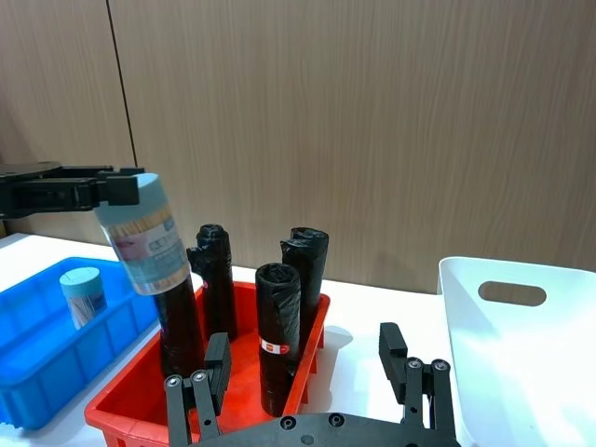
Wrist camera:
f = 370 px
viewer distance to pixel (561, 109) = 46 cm
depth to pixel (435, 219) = 56 cm
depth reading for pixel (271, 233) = 66 cm
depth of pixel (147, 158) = 68 cm
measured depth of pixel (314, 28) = 52 cm
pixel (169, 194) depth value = 69 cm
